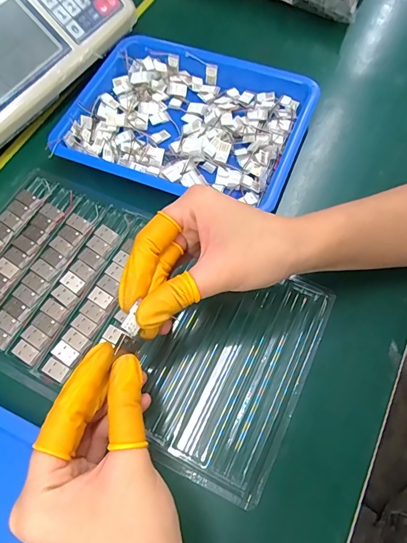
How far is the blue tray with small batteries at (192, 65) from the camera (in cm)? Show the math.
Opposite edges: (80, 93), (299, 151)
Real size ≈ 21.5 cm
Size in the image = √((299 − 80)² + (151 − 93)²) = 227 px
Focal length ≈ 380 px
Distance = focal length × real size / size in the image = 380 × 21.5 / 227 = 36.0 cm
